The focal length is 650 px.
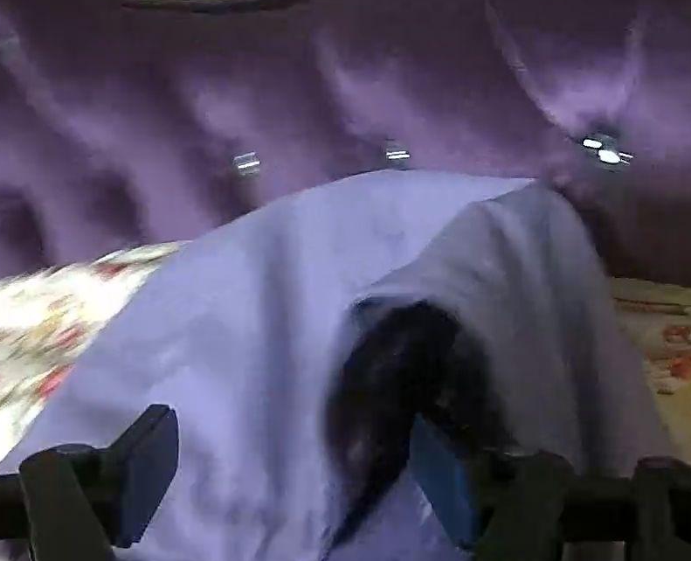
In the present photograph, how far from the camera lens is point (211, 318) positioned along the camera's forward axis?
23.5 centimetres

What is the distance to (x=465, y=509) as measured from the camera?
91 mm

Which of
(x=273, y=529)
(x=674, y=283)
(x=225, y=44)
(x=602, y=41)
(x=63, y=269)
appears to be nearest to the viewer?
(x=273, y=529)

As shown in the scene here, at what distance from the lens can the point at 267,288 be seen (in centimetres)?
23.8

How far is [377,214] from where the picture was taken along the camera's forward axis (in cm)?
23.6

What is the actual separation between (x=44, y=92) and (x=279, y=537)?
31.8 centimetres

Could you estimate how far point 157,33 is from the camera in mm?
324

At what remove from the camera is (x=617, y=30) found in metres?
0.199

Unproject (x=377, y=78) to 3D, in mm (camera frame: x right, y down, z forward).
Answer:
(14, -85, 267)

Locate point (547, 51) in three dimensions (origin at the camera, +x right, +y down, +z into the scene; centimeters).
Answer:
(7.4, -8.2, 21.9)

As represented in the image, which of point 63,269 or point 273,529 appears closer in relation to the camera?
point 273,529

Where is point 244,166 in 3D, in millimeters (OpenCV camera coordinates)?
(-53, -60, 337)

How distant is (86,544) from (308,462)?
0.127m

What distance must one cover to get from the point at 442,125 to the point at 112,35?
0.658ft

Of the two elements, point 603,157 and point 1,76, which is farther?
point 1,76

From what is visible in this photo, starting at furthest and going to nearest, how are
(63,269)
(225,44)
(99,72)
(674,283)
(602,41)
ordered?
1. (63,269)
2. (99,72)
3. (225,44)
4. (674,283)
5. (602,41)

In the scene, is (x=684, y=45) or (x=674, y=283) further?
(x=674, y=283)

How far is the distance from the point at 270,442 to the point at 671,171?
0.549 feet

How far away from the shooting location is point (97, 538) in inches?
2.69

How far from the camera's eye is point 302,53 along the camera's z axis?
0.934ft

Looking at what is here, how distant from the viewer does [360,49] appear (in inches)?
10.47

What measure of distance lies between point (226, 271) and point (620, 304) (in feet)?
0.491

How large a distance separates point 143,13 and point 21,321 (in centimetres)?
20.5
